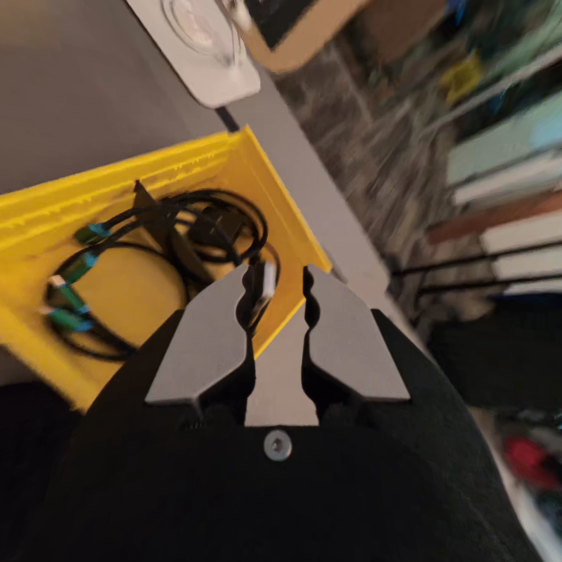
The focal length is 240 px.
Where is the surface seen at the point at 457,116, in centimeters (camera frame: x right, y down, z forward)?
(329.2, -306.8, 440.9)

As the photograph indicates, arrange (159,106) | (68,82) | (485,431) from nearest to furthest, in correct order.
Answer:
(68,82)
(159,106)
(485,431)

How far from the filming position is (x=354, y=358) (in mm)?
74

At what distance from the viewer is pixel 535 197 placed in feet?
6.656

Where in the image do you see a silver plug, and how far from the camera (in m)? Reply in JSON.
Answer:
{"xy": [268, 282], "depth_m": 0.234}

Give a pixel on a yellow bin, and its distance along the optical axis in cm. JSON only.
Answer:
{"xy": [273, 194], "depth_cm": 31.3}

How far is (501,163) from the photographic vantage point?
304.3 cm

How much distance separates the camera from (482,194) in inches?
128.06

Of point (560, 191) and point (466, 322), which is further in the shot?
point (560, 191)

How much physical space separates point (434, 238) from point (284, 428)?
316.7 cm

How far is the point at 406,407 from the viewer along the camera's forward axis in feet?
0.200

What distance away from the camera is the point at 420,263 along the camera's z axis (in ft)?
8.177

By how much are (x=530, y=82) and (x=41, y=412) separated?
245.93 inches

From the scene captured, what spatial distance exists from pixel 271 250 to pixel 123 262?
0.186 metres

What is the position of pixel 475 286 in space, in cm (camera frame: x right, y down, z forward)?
(163.4, 4.6, 198.1)

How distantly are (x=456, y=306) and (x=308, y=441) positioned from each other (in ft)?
11.774

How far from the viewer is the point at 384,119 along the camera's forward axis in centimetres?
253.4

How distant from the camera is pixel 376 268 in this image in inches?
23.81
